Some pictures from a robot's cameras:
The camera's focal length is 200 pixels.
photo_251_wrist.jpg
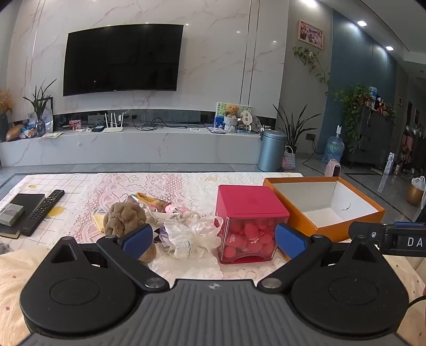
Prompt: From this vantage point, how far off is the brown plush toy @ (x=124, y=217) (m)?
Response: 0.29

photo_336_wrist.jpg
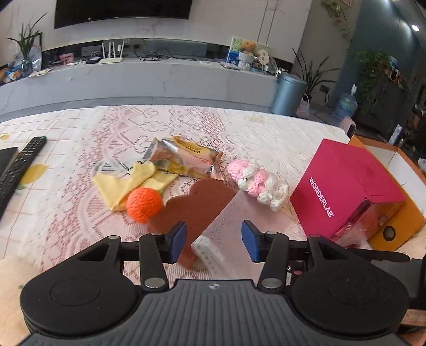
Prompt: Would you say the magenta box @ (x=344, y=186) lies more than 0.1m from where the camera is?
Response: yep

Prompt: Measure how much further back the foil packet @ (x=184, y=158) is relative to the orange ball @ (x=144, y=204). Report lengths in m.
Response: 0.07

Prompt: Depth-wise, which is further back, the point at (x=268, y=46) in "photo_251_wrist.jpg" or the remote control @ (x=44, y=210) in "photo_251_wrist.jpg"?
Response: point at (x=268, y=46) in "photo_251_wrist.jpg"

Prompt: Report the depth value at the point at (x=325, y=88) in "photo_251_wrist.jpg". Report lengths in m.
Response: 2.13

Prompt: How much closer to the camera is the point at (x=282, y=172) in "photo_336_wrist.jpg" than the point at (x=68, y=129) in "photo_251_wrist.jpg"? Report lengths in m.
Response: 1.32

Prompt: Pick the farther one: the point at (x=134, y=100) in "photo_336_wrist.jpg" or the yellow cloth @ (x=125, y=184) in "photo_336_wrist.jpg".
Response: point at (x=134, y=100) in "photo_336_wrist.jpg"

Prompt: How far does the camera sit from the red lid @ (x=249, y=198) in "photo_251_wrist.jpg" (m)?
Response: 0.37

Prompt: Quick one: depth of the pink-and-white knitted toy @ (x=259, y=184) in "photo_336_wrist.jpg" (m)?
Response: 0.25

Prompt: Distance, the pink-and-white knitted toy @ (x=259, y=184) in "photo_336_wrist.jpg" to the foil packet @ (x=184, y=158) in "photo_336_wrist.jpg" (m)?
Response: 0.11

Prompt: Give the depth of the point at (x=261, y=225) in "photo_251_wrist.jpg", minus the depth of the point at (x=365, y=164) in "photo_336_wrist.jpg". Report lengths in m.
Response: 0.12

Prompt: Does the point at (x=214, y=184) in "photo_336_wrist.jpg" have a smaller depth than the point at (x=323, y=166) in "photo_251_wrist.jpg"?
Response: yep

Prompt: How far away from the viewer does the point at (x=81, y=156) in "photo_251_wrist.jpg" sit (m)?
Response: 1.63

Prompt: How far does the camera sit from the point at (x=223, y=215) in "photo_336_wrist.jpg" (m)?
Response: 0.21

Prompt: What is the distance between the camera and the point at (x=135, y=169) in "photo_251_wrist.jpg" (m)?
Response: 1.70

